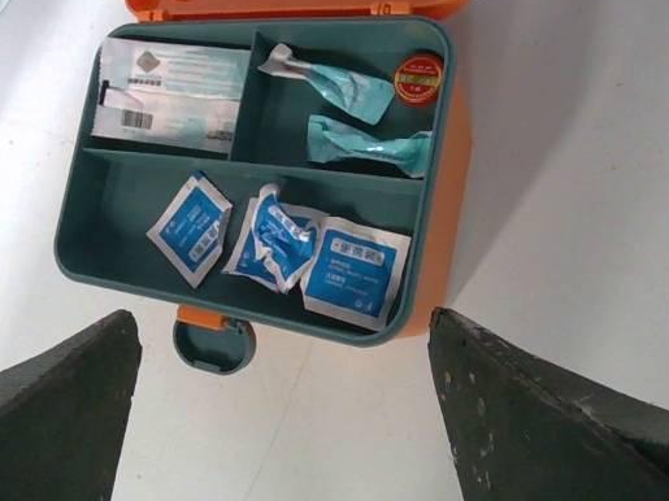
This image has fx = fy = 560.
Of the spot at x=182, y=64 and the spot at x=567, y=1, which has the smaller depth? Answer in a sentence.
The spot at x=182, y=64 is closer to the camera.
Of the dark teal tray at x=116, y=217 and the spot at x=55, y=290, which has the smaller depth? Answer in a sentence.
The dark teal tray at x=116, y=217 is closer to the camera.
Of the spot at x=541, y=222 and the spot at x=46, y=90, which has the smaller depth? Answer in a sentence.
The spot at x=541, y=222 is closer to the camera.
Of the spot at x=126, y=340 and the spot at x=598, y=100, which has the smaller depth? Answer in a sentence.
The spot at x=126, y=340 is closer to the camera.
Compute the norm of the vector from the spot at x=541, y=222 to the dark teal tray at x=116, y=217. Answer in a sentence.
That's roughly 10.4 inches.
